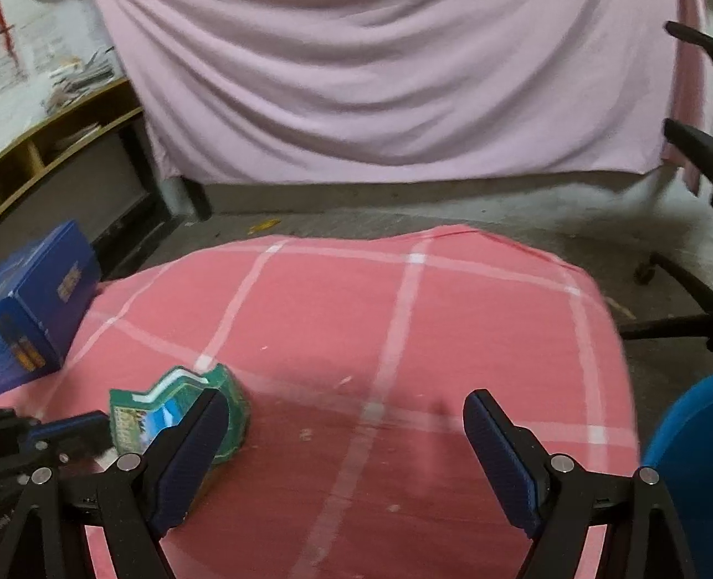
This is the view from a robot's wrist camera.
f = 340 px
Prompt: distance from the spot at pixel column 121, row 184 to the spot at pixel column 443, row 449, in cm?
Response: My estimate is 157.6 centimetres.

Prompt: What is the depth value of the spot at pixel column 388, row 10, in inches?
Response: The spot at pixel column 388, row 10 sits about 23.8 inches away.

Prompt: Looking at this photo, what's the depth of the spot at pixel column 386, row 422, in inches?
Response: It's 5.5 inches away.

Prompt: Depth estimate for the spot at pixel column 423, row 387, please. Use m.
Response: The depth is 0.149 metres.

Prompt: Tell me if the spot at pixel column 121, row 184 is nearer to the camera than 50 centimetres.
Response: no

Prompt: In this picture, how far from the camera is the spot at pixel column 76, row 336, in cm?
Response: The spot at pixel column 76, row 336 sits about 20.3 centimetres away.

